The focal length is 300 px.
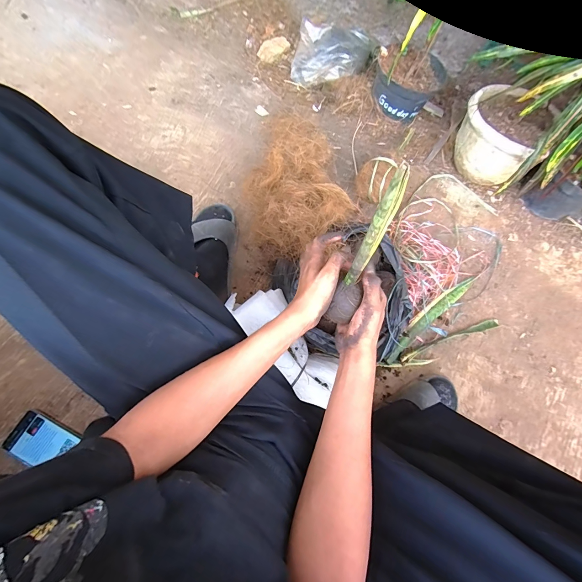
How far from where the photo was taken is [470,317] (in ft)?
2.277

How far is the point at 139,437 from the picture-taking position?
294 mm

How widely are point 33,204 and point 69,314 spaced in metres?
0.091

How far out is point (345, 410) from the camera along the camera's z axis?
13.85 inches

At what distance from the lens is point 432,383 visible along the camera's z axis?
0.607 m

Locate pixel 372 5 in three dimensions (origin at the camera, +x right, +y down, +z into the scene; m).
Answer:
(0.278, -0.974, 1.026)

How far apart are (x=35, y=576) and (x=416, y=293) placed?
2.153 ft

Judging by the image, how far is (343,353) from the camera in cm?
39.7

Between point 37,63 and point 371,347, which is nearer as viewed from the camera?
point 371,347

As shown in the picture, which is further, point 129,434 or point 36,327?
point 129,434

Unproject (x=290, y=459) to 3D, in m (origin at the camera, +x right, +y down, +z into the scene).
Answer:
(-0.001, 0.195, 0.348)

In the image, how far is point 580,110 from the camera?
0.561 metres

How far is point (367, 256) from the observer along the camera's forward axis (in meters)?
0.337

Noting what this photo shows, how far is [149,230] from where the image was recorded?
1.241ft

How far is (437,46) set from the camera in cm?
96.6

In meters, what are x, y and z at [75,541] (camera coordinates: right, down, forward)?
(-0.147, 0.171, 0.205)

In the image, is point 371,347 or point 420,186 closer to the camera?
point 371,347

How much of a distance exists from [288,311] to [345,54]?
821 millimetres

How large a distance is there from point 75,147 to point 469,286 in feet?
2.520

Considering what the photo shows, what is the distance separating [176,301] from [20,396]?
499 mm

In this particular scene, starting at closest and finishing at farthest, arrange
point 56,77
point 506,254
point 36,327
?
point 36,327
point 506,254
point 56,77

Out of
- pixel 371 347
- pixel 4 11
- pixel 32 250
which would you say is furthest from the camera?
pixel 4 11

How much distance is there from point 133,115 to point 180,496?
35.45 inches
